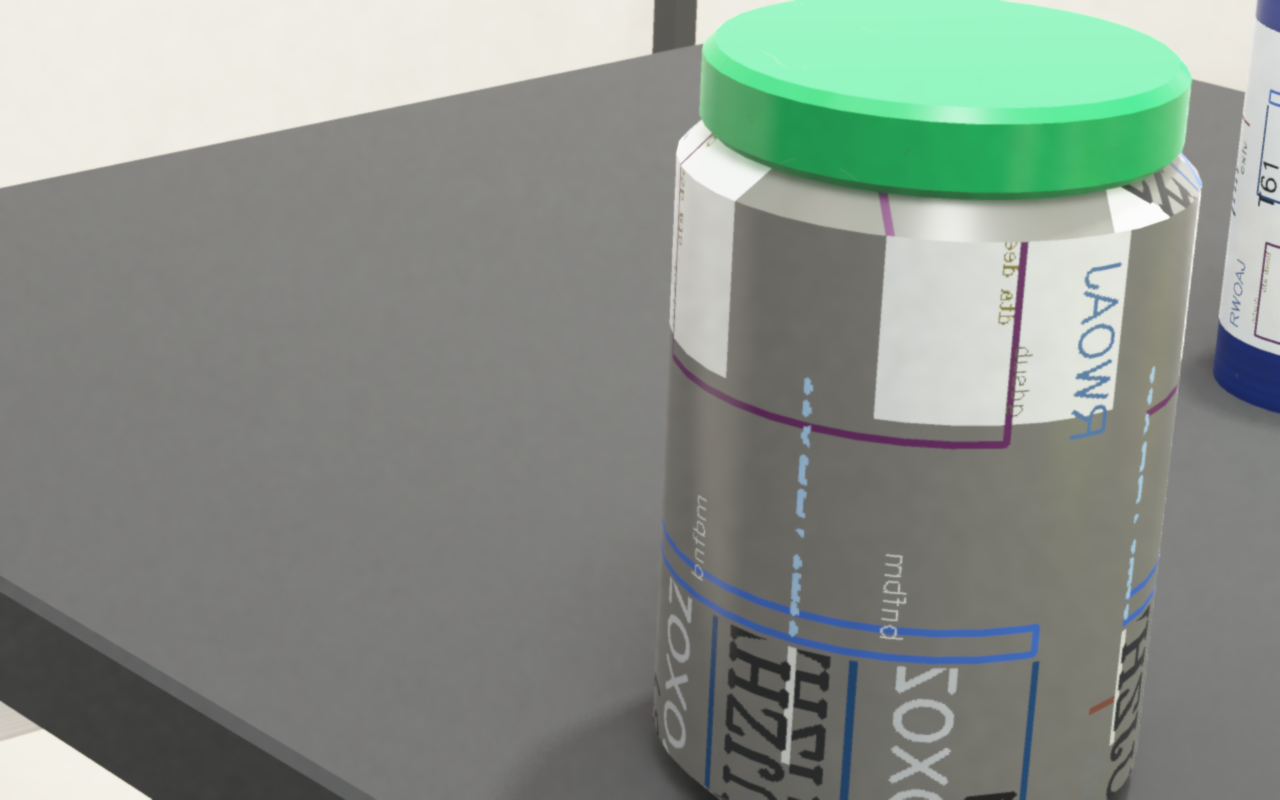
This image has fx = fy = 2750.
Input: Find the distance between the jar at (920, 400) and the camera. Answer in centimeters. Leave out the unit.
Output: 43.7
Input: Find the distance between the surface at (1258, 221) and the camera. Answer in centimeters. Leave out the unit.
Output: 67.0
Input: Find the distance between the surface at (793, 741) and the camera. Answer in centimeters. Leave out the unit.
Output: 46.5
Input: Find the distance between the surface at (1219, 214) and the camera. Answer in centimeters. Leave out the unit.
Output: 83.3
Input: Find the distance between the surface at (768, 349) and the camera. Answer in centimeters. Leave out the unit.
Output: 44.5
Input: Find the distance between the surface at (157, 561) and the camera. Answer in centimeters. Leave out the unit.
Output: 57.5
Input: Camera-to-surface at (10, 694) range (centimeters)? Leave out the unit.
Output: 57.0
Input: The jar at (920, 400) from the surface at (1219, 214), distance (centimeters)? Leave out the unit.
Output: 42.1
